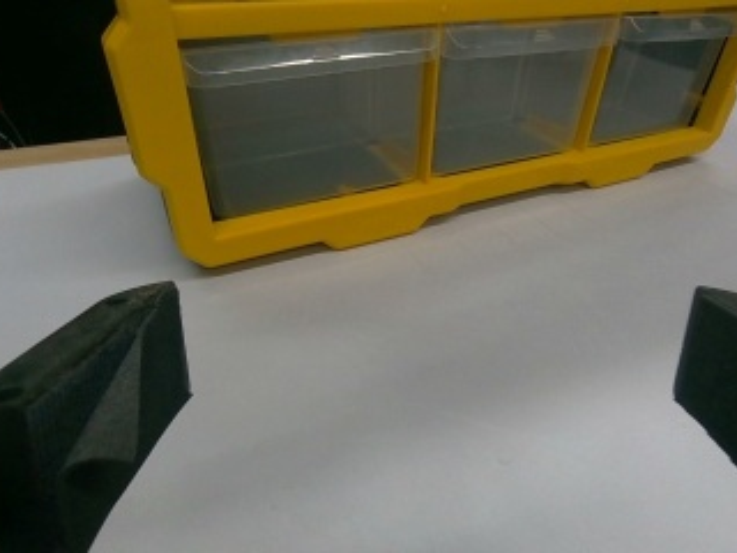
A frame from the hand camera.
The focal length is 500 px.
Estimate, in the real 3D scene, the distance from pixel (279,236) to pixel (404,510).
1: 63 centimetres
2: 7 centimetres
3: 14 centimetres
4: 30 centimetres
3: 14 centimetres

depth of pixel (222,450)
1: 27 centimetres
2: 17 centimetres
2: 17 centimetres

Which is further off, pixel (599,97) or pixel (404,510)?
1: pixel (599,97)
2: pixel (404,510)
1: pixel (599,97)

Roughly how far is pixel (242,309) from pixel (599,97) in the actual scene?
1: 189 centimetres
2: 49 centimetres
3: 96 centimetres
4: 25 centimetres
4: 25 centimetres

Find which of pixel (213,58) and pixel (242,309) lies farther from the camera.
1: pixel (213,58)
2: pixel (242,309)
2: pixel (242,309)

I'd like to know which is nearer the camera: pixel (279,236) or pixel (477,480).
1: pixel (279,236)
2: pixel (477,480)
2: pixel (477,480)

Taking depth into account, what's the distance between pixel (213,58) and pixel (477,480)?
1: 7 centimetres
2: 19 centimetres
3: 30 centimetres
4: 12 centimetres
2: 19 centimetres

